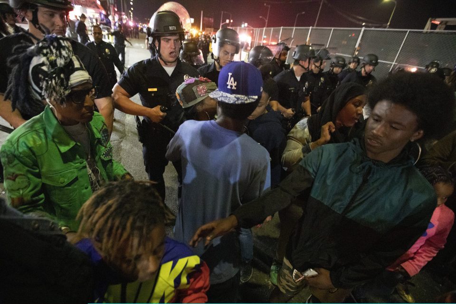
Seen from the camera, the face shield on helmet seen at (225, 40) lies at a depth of 2.33 m.
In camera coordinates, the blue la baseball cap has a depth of 0.92 m.
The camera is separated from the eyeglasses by 0.95 m.
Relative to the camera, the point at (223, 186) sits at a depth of 0.94 m.
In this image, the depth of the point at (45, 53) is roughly 0.88 m.
